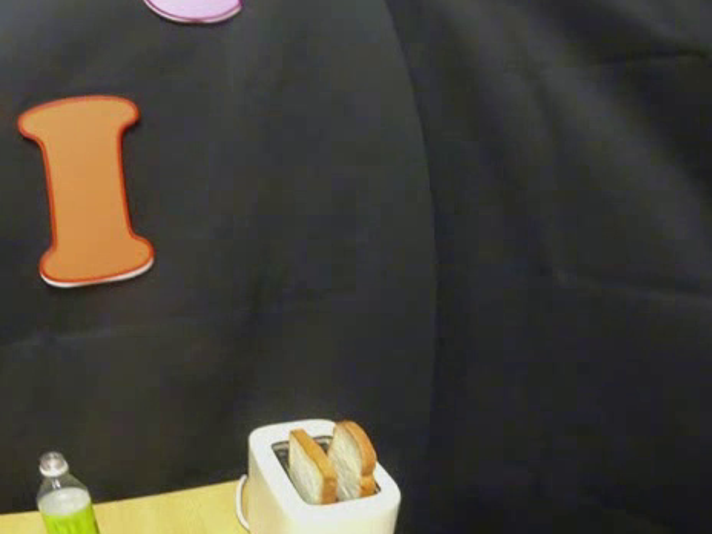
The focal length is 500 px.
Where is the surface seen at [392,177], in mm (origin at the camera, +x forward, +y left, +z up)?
(872, -73, 181)

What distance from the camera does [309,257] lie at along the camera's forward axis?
2.621ft

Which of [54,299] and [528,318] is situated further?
[528,318]

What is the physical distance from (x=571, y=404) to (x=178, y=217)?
68.2cm

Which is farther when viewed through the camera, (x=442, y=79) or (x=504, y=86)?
(x=442, y=79)

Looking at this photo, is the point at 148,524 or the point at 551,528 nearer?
the point at 148,524

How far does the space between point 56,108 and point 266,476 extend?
63.3 centimetres

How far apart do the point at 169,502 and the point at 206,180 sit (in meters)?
0.566

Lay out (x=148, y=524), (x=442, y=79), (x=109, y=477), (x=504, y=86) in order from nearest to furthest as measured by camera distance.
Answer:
(x=148, y=524) → (x=109, y=477) → (x=504, y=86) → (x=442, y=79)

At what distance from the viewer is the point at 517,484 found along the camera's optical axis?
754mm

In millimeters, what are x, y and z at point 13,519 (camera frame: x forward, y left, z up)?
(507, 496, -432)

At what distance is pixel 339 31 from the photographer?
816 mm

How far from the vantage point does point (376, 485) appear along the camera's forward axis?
435mm

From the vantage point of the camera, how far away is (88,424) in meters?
0.633

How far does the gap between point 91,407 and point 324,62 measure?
768 millimetres

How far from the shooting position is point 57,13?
57.7cm

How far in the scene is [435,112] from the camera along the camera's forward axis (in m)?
0.871

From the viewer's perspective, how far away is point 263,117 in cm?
74.9

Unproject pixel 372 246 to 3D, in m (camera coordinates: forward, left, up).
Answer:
(0.858, -0.029, 0.041)

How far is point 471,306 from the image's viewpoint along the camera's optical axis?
33.72 inches

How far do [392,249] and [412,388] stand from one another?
301 millimetres

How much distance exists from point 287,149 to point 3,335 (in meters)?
0.552

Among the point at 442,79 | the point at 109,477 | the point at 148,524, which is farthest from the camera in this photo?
the point at 442,79
